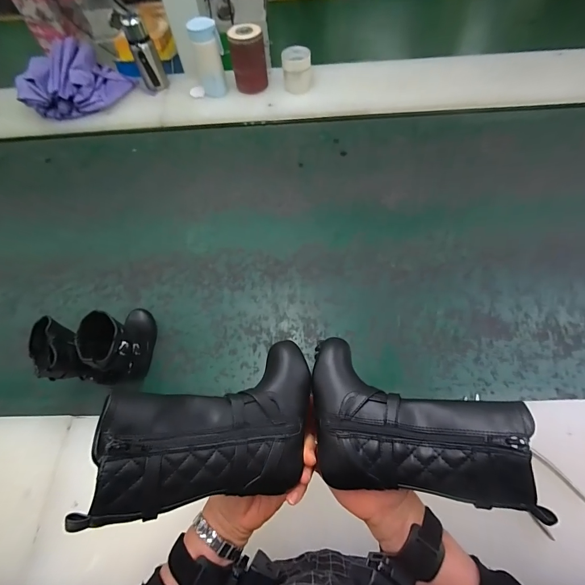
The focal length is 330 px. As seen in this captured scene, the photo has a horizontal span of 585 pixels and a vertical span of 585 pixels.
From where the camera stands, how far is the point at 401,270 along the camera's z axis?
74.2cm

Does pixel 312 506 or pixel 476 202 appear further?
pixel 476 202

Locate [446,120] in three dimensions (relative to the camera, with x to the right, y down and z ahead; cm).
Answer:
(46.9, -52.5, 99.9)

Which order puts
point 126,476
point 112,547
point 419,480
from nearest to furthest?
point 126,476 → point 419,480 → point 112,547

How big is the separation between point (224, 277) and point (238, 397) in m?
0.484

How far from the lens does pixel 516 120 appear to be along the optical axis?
994mm

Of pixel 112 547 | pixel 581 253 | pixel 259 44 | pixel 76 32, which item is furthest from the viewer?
pixel 76 32

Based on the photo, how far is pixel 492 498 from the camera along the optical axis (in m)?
0.257

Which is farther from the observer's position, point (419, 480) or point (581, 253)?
point (581, 253)

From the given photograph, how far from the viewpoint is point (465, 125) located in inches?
38.89

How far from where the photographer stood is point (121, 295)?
76.1 cm

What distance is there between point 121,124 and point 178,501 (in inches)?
44.24

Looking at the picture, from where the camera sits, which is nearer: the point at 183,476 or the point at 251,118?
the point at 183,476

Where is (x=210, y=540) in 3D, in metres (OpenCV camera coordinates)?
(-0.079, 0.238, 0.315)

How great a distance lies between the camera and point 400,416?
29.7 centimetres

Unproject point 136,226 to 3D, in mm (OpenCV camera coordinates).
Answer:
(-410, -173, 858)

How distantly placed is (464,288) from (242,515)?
62.5 cm

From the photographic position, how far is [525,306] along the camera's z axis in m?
0.687

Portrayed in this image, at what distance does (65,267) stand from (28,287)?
0.299 feet

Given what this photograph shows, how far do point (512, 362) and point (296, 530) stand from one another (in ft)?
1.631

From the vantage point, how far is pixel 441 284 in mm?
724

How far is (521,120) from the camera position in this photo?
990 millimetres

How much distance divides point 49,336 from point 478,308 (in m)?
0.792
